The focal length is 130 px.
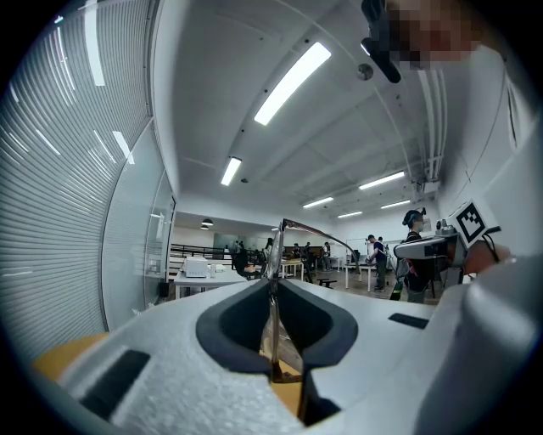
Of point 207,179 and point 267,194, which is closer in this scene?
point 207,179

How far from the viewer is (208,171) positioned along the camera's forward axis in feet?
12.335

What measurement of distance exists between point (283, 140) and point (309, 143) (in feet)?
2.116

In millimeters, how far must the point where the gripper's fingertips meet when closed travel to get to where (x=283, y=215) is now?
5612

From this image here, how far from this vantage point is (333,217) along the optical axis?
19.855ft

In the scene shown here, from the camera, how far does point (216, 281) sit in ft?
5.167

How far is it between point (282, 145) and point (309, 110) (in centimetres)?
113.8

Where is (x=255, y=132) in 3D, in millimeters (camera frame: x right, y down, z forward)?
(-368, -1974, 2686)

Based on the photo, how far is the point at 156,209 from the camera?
1.733m

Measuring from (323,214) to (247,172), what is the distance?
4.337 metres

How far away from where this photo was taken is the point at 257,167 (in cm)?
400.4

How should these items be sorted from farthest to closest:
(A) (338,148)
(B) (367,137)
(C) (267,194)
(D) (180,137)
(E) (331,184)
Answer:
(C) (267,194) > (E) (331,184) > (A) (338,148) > (B) (367,137) > (D) (180,137)

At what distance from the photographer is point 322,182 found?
455.3 centimetres

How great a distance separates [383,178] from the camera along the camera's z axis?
8.320ft

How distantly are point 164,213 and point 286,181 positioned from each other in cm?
396.8

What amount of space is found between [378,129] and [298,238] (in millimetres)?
4690

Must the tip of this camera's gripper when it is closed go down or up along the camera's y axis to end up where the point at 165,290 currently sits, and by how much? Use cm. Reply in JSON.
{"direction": "down", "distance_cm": 156.2}

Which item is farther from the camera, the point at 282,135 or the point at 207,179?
the point at 207,179

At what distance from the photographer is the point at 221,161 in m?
3.485

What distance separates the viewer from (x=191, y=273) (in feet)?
5.094

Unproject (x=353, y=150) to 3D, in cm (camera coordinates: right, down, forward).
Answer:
(220.2, -178.1, 288.3)

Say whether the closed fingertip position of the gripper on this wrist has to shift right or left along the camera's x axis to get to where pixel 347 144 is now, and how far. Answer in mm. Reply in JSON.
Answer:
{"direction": "right", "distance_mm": 1935}

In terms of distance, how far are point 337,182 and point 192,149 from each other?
485.2cm

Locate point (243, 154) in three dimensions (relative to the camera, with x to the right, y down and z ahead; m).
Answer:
(-0.808, -1.787, 3.392)

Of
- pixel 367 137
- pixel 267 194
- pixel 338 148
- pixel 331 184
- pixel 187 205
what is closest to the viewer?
pixel 367 137

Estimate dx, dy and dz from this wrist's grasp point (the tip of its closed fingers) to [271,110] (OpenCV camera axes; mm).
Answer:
(-2, -1400, 1244)
